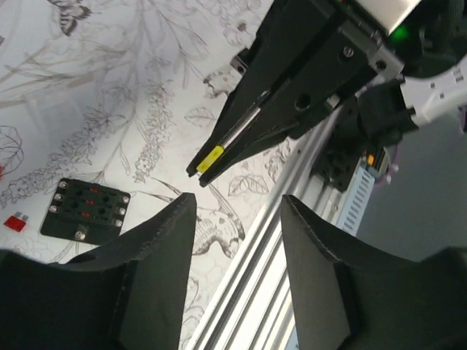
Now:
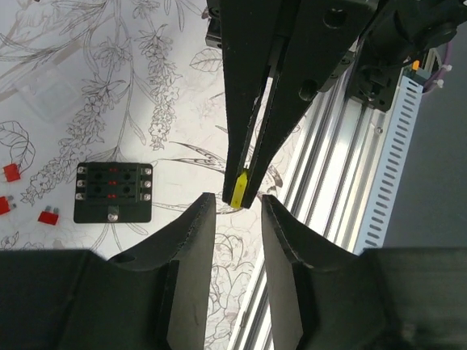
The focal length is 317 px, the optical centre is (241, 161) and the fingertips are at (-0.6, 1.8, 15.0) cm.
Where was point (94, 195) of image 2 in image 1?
[69, 210]
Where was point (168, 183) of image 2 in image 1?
[141, 214]
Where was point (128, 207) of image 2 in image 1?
[98, 229]
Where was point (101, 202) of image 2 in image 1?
[73, 218]
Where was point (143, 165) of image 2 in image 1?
[122, 193]
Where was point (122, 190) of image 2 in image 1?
[97, 211]
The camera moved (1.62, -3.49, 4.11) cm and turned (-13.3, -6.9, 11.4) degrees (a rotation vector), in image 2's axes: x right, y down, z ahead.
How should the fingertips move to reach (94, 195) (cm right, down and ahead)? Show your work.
Match in image 1: (69, 210)
Lens distortion: small
Without the rotation = (69, 210) rotated by (13.3, 6.9, -11.4) degrees = (123, 163)
Disparity in y = 163 − 195 = -32 px
Pixels from centre = 163 − 161 = 2 px
Depth = (focal length × move down − pixels from centre × move ahead) ÷ disparity = (317 × (-3.49) − 2 × 4.11) ÷ (-32) = (-1106.33 − 8.22) ÷ (-32) = -1114.55 ÷ (-32) = 34.8 cm
Right of the camera = (x − centre x) × depth ÷ focal length = (94 − 241) × 34.8 ÷ 317 = -16.1 cm
Down from the camera = (y − centre y) × depth ÷ focal length = (195 − 161) × 34.8 ÷ 317 = 3.7 cm
Offset = (right, down, depth) − fingertips = (-16.1, 3.7, 34.8) − (-0.6, 1.8, 15.0) = (-15.5, 1.9, 19.8) cm
If I closed now, would that point be between the fingertips? no
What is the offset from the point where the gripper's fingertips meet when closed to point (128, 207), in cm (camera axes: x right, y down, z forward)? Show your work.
Match in image 1: (98, 229)
Lens distortion: small
Without the rotation = (98, 229) rotated by (13.3, 6.9, -11.4) degrees = (153, 175)
Disparity in y = 175 − 207 = -32 px
Pixels from centre = 175 − 161 = 14 px
Depth = (focal length × move down − pixels from centre × move ahead) ÷ disparity = (317 × (-3.49) − 14 × 4.11) ÷ (-32) = (-1106.33 − 57.54) ÷ (-32) = -1163.87 ÷ (-32) = 36.4 cm
Right of the camera = (x − centre x) × depth ÷ focal length = (128 − 241) × 36.4 ÷ 317 = -13.0 cm
Down from the camera = (y − centre y) × depth ÷ focal length = (207 − 161) × 36.4 ÷ 317 = 5.3 cm
Offset = (right, down, depth) − fingertips = (-13.0, 5.3, 36.4) − (-0.6, 1.8, 15.0) = (-12.4, 3.5, 21.4) cm
If I closed now, would that point be between the fingertips? no
